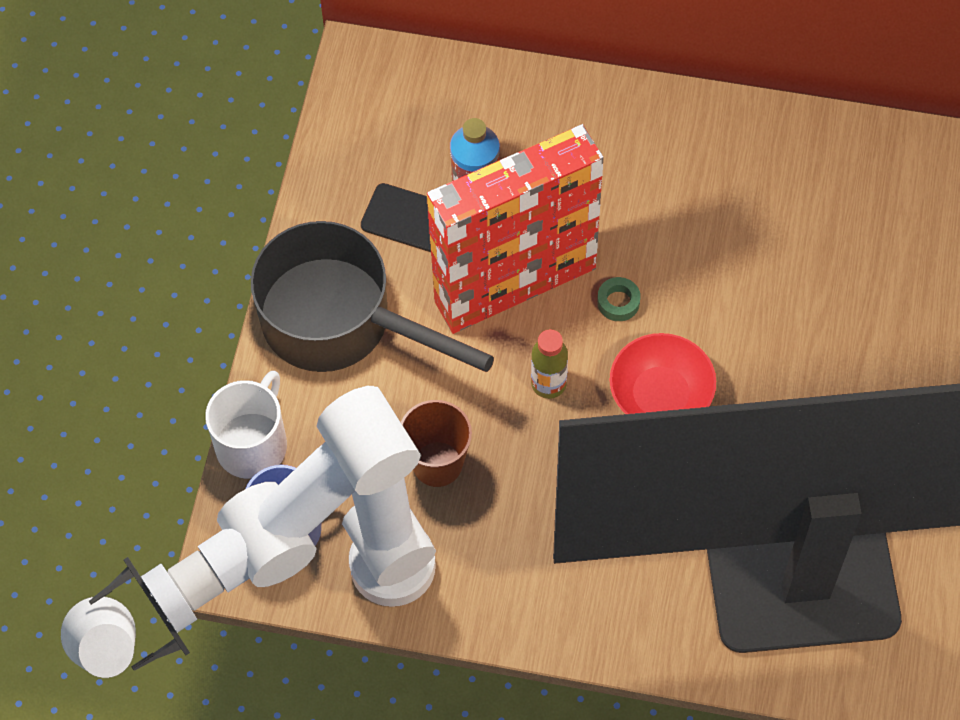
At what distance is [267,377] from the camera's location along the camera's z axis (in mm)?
2718

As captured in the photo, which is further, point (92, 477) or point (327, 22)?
point (92, 477)

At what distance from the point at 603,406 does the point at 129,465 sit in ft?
3.967

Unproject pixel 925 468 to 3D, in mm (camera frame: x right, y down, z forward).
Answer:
(482, 117, 2384)

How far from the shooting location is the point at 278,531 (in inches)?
94.27

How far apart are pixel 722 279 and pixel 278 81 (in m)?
1.444

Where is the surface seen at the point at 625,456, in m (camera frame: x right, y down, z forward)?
(0.150, 0.100, 2.278)

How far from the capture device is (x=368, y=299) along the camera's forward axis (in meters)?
2.852

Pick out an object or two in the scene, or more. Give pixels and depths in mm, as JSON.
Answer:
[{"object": "bowl", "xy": [662, 375], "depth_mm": 2798}, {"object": "monitor", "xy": [769, 497], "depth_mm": 2417}]

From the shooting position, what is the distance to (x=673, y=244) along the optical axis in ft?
9.471

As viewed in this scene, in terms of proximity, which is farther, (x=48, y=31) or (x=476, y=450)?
(x=48, y=31)

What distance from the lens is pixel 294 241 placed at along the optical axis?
2.823m

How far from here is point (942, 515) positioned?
8.252ft

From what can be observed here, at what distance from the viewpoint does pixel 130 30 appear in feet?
13.517

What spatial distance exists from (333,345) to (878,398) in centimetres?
79.4

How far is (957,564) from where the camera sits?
268.4 cm

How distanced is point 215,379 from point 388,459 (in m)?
1.541

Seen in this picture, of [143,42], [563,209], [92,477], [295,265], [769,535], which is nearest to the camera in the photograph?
[769,535]
